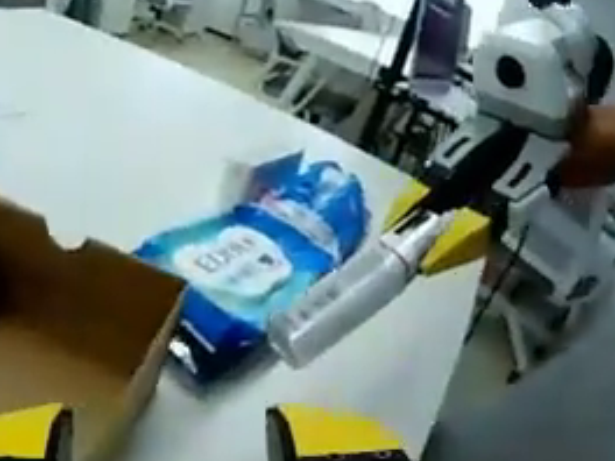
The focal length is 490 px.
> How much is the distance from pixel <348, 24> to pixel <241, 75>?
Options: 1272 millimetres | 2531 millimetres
1272 millimetres
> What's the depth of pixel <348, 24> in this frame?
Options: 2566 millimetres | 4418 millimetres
4418 millimetres
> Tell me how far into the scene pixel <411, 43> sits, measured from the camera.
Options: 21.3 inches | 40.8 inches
40.8 inches
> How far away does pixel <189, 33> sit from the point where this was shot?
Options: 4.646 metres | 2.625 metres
4.646 metres
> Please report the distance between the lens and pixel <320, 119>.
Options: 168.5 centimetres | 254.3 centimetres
254.3 centimetres
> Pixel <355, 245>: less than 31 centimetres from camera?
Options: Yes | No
No
